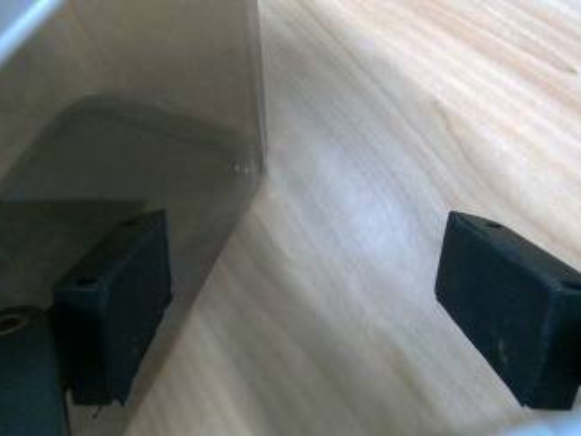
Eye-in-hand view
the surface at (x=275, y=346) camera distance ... 5.5 inches
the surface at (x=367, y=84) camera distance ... 7.6 inches
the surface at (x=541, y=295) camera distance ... 2.8 inches
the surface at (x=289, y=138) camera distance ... 7.2 inches
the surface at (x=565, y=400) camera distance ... 2.9 inches
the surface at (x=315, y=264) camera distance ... 6.0 inches
